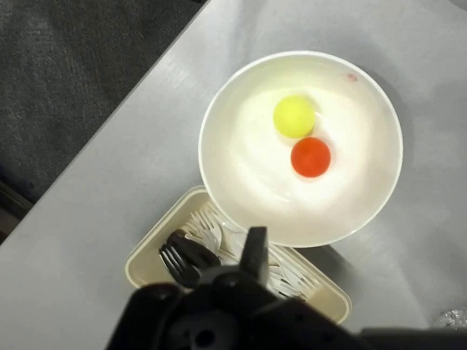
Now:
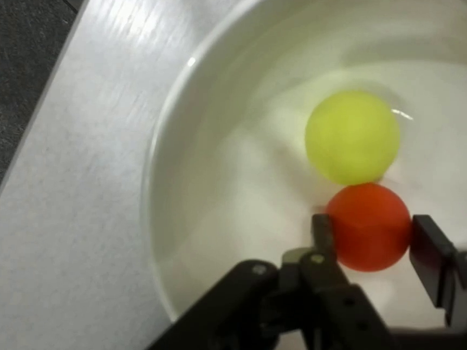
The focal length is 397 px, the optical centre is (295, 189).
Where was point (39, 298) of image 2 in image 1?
[127, 168]
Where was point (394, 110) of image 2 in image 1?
[317, 110]
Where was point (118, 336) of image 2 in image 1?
[162, 196]
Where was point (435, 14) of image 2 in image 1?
[332, 76]
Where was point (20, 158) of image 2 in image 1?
[137, 95]
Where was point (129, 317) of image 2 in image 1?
[170, 187]
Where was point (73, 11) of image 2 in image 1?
out of view
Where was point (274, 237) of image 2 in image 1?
[251, 158]
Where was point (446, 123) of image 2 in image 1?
[339, 121]
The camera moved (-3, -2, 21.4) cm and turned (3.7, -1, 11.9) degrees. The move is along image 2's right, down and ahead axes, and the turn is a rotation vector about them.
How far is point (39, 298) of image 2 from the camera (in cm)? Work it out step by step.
In image 1: (127, 168)
Lens distortion: small
Corrected for the turn = (127, 168) rotated by (-3.7, 1, -11.9) degrees = (137, 228)
Shift in x = 137 - 39 = 98 px
Pixels from centre = 137 - 295 = -158 px
Depth = (focal length * move right - pixels from centre * move ahead) / shift = (397 * (-3) - (-158) * 21.4) / 98 = (-1191 - (-3381.2)) / 98 = 2190.2 / 98 = 22.3 cm
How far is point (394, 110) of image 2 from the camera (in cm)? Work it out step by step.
In image 1: (317, 110)
Lens distortion: small
Corrected for the turn = (317, 110) rotated by (-3.7, 1, -11.9) degrees = (310, 133)
Shift in x = 310 - 394 = -84 px
Pixels from centre = 310 - 295 = 15 px
Depth = (focal length * move right - pixels from centre * move ahead) / shift = (397 * (-3) - 15 * 21.4) / (-84) = (-1191 - 321) / (-84) = -1512 / (-84) = 18.0 cm
